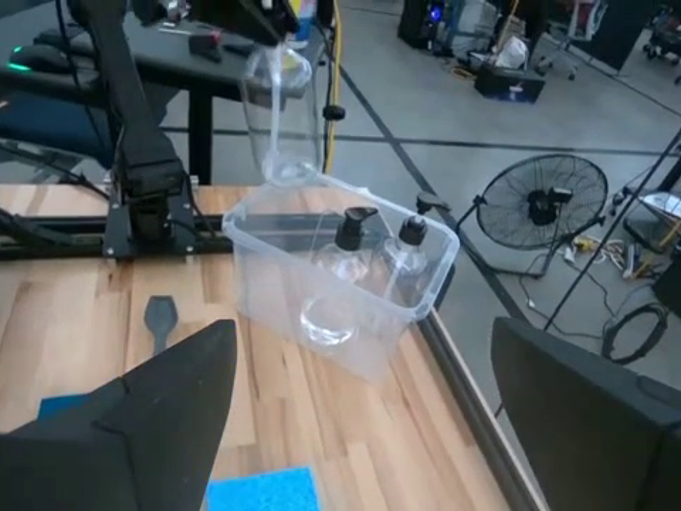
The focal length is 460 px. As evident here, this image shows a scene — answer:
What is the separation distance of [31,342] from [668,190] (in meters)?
3.50

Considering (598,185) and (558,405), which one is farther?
(598,185)

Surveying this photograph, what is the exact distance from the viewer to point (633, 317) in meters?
1.90

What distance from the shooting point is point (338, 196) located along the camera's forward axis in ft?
2.02

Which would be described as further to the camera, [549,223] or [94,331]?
[549,223]

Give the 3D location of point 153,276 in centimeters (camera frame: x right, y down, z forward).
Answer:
(-26.2, 2.9, 63.5)

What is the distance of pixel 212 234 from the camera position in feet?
2.29

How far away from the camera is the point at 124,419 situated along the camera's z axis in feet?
0.19

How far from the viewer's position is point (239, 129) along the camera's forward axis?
9.037 feet

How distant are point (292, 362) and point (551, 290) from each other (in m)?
1.93

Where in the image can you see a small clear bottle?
(275,127)

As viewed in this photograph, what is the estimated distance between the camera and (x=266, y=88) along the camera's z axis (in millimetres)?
430

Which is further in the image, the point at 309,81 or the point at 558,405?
the point at 309,81

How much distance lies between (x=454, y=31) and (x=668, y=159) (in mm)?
2444

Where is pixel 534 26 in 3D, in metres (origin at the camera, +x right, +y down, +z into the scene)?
(1.845, -2.187, 4.434)

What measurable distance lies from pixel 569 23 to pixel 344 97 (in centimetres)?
309.5

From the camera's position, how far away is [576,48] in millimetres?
5461

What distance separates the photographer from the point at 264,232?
0.58 metres
